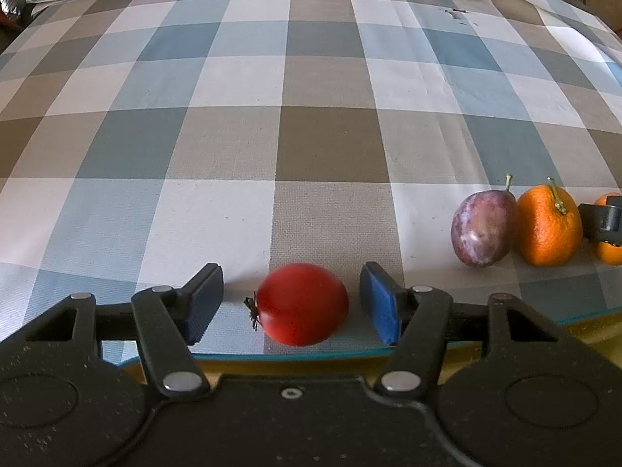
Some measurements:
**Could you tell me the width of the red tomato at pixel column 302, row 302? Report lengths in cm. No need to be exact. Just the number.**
3

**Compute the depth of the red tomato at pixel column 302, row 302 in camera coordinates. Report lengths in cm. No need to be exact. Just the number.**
13

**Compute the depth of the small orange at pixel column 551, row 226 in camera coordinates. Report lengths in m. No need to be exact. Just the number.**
0.15

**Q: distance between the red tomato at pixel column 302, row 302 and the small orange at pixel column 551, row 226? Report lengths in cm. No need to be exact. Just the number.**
12

